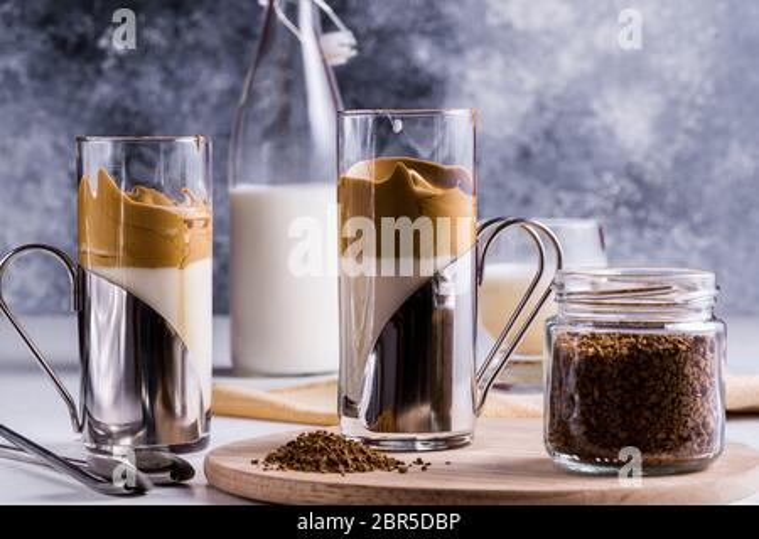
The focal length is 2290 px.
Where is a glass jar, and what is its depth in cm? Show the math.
Pixel: (635, 371)
Edges: (636, 470), (638, 268)
Size in pixels = √((638 - 636)² + (470 - 268)²) = 202 px
Physical size ≈ 7.9 cm
Distance from the camera = focal length × physical size / size in pixels = 2290 × 7.9 / 202 = 89.6 cm
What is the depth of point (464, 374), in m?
0.962
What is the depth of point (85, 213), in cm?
98.0
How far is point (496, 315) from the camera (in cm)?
120.0
